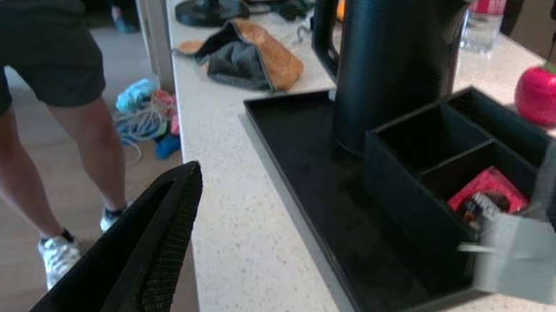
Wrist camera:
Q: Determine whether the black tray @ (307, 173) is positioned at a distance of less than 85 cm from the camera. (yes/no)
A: yes
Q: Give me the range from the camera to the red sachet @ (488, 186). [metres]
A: roughly 0.373 m
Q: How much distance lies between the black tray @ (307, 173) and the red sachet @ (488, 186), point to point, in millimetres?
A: roughly 184 mm
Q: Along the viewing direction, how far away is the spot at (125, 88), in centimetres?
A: roughly 263.0 cm
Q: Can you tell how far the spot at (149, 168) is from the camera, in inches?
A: roughly 77.8 in
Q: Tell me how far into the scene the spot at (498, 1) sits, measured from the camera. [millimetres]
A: roughly 741 mm
